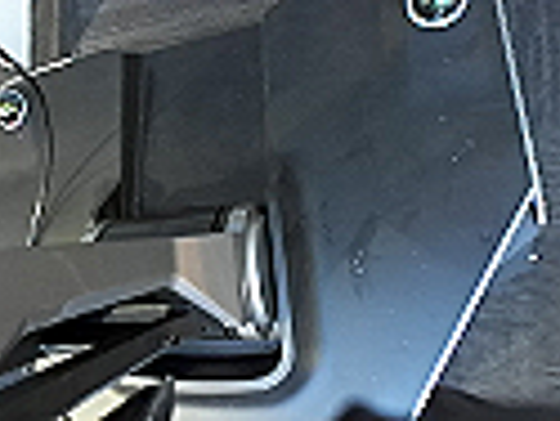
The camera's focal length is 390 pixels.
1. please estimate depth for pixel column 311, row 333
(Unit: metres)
Approximately 0.373 metres
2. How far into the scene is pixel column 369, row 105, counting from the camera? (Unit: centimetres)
Approximately 40.1 centimetres
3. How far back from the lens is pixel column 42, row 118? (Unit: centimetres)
Approximately 49.0 centimetres
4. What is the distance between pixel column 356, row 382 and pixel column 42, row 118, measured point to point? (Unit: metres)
Approximately 0.493 metres
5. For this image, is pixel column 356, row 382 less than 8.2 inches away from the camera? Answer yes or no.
No
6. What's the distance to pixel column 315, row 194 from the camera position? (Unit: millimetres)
Approximately 396 millimetres
